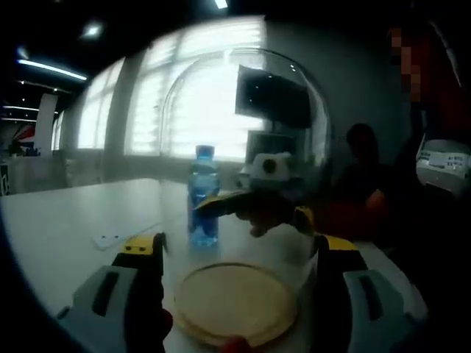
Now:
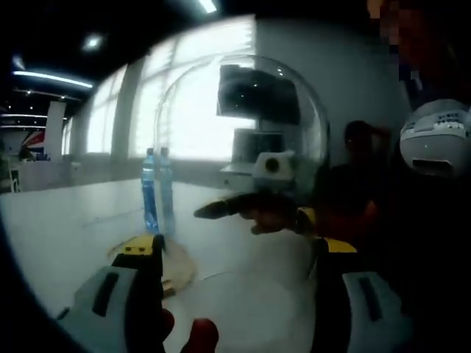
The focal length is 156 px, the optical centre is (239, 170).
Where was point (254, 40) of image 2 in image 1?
[263, 40]
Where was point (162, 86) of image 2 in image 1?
[163, 81]
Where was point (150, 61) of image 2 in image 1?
[151, 54]
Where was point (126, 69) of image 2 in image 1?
[124, 62]
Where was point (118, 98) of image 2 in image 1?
[114, 92]
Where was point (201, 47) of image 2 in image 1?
[207, 43]
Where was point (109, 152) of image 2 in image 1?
[102, 148]
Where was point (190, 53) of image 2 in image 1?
[196, 48]
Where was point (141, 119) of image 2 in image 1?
[139, 115]
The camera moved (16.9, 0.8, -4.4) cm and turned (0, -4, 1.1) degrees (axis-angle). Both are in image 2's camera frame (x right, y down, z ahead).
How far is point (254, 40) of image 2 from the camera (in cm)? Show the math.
Match in image 1: (263, 40)
Lens distortion: too large to triangulate
Estimated depth ≈ 127.7 cm
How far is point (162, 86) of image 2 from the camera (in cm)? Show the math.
Match in image 1: (163, 81)
Lens distortion: too large to triangulate
Estimated depth ≈ 172.3 cm
